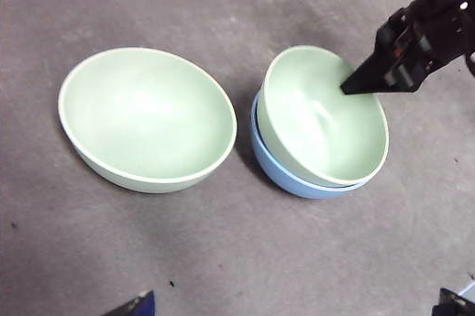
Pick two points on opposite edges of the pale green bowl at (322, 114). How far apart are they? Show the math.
True size ~ 13.7 cm
Edges: (269, 68), (374, 173)
Size in the image = sqrt((374 - 269)**2 + (173 - 68)**2) = 148 px
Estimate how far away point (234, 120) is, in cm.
37.0
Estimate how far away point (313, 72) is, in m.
0.429
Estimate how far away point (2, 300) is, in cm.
29.2
